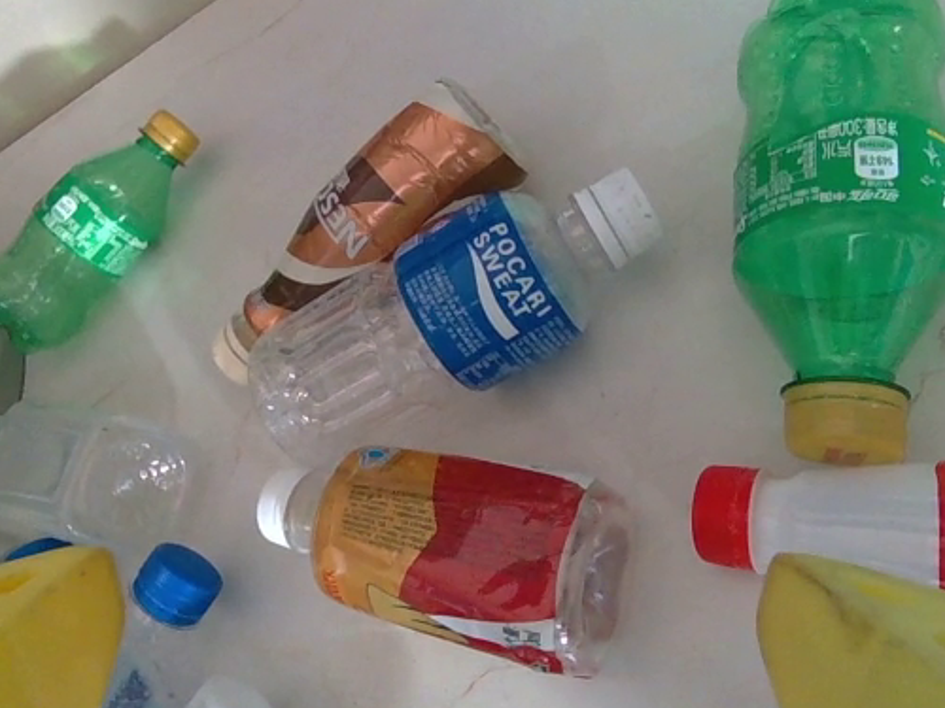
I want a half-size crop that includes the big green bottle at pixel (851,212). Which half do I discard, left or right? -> Left.
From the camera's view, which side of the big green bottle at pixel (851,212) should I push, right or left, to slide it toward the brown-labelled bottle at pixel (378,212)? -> Right.
